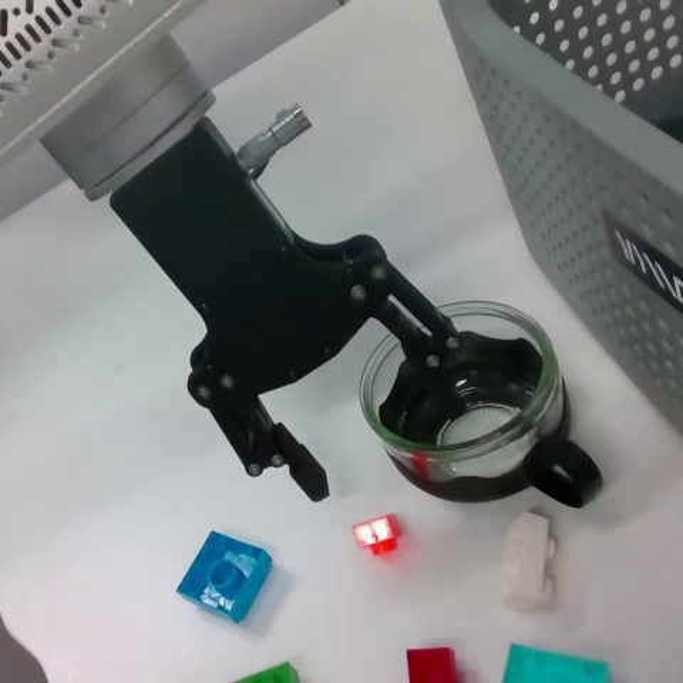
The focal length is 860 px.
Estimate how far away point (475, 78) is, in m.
0.309
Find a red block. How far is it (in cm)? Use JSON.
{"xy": [437, 662], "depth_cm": 30.1}
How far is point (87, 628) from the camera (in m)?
0.401
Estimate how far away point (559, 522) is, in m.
0.325
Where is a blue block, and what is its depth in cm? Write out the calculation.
Location: (222, 582)
Edge pixels: (209, 609), (242, 542)
Span in pixels = sqrt((242 - 209)^2 + (609 - 542)^2) = 75 px
Actual span ≈ 3.1 cm
Distance from the camera = focal length * actual span / span in pixels = 860 * 3.1 / 75 = 35.5 cm
